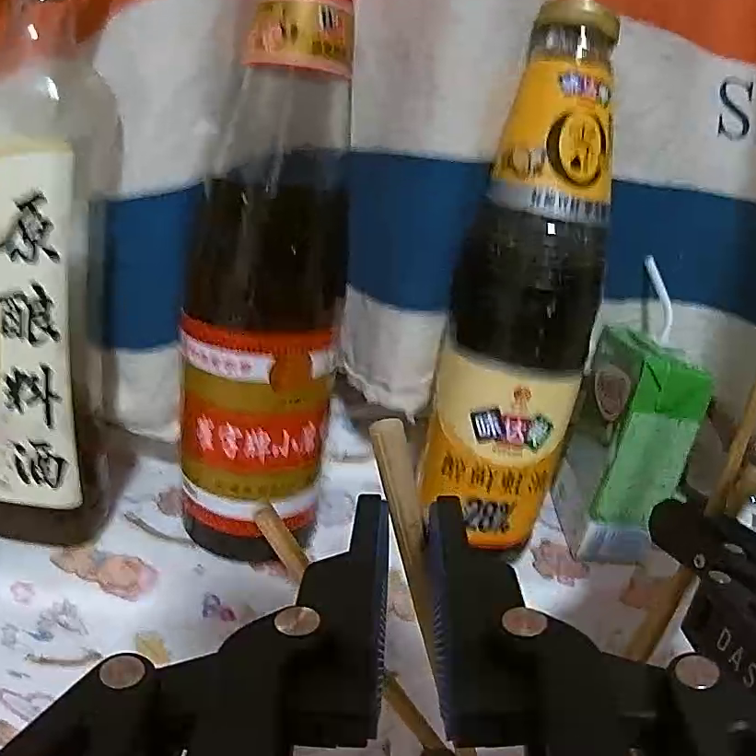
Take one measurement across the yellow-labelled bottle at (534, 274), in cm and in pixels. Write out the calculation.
Real span ≈ 5.8 cm
Edge pixels: (458, 256), (603, 291)
Apparent span = √((603 - 458)² + (291 - 256)²) = 149 px
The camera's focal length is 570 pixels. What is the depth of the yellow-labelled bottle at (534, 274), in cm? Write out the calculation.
Distance = focal length · real span / apparent span = 570 · 5.8 / 149 = 22.2 cm
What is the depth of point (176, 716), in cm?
6.1
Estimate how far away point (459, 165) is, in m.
0.210
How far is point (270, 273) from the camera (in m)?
0.190
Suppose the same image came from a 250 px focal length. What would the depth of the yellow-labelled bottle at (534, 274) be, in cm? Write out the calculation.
Distance = focal length · real span / apparent span = 250 · 5.8 / 149 = 9.7 cm
